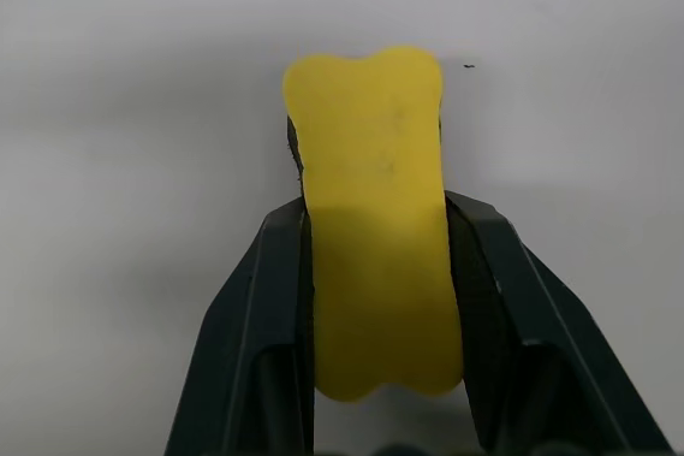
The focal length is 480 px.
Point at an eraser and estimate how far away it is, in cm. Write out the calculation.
Position in the image: (374, 231)
Edges: (360, 59), (384, 382)
Size in the image = √((384 - 360)² + (382 - 59)²) = 324 px
Actual size ≈ 5.9 cm
Distance = focal length · actual size / size in the image = 480 · 5.9 / 324 = 8.7 cm
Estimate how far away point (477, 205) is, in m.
0.086
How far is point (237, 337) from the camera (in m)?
0.062
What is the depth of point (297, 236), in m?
0.076
